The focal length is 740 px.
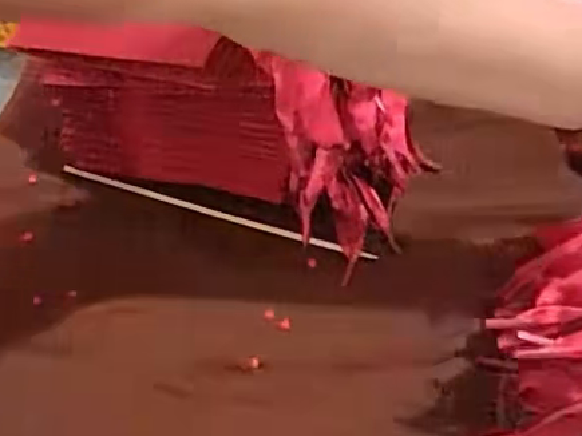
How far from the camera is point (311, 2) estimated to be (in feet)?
0.877

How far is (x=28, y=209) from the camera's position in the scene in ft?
1.460

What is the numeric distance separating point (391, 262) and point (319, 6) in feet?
0.628

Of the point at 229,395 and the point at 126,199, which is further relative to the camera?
the point at 126,199

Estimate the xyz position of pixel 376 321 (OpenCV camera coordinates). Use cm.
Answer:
(4.7, 5.7, 40.8)

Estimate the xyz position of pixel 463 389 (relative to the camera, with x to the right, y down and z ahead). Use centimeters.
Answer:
(9.0, 9.0, 39.0)

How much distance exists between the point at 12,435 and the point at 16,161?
0.556ft

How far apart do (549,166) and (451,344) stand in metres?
0.136

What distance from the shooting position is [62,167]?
455mm

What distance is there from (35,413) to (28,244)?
10.1 cm

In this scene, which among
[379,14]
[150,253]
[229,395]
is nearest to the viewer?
[379,14]

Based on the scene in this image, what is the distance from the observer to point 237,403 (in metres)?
0.388

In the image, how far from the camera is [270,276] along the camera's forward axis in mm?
422

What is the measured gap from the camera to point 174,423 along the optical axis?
0.384 m

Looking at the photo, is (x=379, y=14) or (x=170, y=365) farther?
(x=170, y=365)

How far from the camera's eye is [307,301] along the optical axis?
0.416 metres

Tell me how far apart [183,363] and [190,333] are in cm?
1.7

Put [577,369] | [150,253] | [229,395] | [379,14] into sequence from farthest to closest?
[150,253], [229,395], [577,369], [379,14]

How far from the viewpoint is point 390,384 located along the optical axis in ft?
1.283

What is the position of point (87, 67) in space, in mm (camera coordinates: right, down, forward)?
(-108, -80, 392)

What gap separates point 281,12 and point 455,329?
0.680 feet

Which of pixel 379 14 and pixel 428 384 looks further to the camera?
pixel 428 384

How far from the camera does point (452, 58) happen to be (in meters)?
0.283
